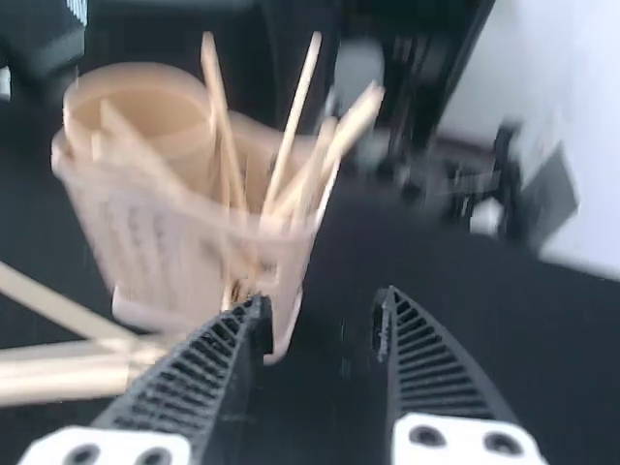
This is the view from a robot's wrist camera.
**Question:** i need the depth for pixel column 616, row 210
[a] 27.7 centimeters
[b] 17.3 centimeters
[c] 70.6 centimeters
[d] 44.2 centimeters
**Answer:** c

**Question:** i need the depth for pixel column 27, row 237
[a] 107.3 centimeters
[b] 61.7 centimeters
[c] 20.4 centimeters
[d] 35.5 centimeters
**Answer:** d

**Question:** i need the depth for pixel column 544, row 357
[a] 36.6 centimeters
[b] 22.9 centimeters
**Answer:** a

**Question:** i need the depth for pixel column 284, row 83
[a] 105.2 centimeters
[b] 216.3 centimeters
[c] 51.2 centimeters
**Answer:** c

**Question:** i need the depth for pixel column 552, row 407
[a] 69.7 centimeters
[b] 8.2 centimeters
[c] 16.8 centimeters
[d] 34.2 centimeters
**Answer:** d

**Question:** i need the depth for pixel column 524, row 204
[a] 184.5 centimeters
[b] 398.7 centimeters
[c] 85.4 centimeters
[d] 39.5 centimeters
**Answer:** c

